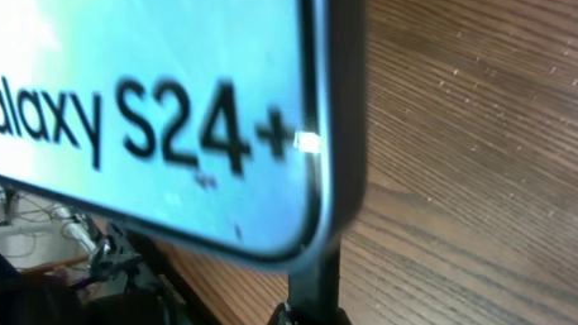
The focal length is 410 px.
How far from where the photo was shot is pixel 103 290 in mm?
444

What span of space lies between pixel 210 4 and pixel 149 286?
16.72 inches

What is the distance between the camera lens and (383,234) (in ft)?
0.90

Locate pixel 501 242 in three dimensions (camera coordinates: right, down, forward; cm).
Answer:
(12.1, 4.6, 22.4)

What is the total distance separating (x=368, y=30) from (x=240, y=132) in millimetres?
275

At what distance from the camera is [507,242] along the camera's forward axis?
0.22 meters

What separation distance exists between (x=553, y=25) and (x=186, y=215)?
24.0cm

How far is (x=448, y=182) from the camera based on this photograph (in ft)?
0.81

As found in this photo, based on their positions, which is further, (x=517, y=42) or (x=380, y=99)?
(x=380, y=99)

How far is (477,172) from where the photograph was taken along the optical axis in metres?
0.23

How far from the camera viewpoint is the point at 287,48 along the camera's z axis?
0.03 m

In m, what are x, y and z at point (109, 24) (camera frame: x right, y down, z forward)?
(-0.018, -0.014, 0.044)

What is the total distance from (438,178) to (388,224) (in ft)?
0.15

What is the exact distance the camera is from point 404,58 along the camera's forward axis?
0.27 meters

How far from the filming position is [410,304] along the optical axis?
26.0 centimetres

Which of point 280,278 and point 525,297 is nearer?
point 525,297

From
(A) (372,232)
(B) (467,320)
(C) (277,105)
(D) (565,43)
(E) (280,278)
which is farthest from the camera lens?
(E) (280,278)

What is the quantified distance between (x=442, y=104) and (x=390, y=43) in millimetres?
58

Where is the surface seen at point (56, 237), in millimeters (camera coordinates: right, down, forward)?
(-1567, 508, 2872)

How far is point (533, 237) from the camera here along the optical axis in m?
0.21

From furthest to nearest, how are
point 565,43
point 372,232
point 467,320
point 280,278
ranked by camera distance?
1. point 280,278
2. point 372,232
3. point 467,320
4. point 565,43

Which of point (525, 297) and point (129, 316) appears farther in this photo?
point (129, 316)

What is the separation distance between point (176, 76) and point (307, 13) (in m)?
0.01
